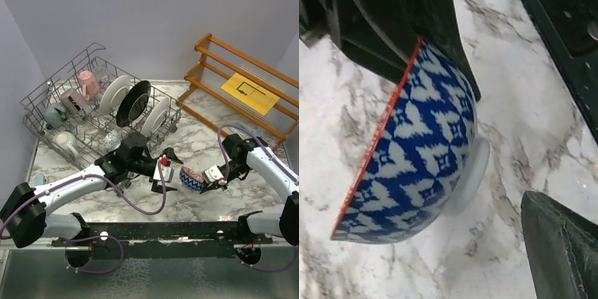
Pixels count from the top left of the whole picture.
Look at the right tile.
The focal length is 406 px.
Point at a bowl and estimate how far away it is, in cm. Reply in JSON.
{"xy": [418, 146], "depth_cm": 16.9}
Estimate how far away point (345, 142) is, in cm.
40.7
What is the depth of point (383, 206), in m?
0.17
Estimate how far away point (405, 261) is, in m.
0.34
